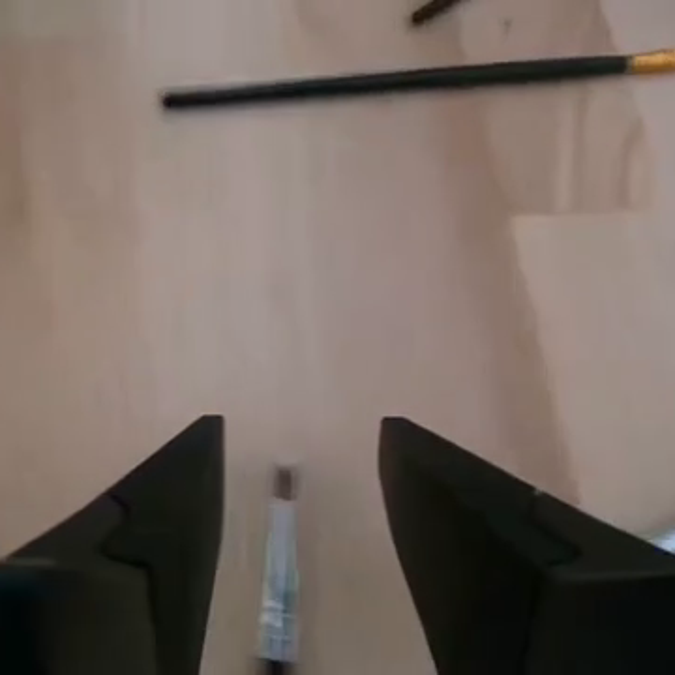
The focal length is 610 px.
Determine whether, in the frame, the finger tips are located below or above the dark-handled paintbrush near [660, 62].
below

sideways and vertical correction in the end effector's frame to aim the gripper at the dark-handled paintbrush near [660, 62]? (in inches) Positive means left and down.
(-4.3, -2.8)

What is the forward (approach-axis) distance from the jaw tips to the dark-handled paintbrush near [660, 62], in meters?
0.095

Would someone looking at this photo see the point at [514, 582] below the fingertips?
yes

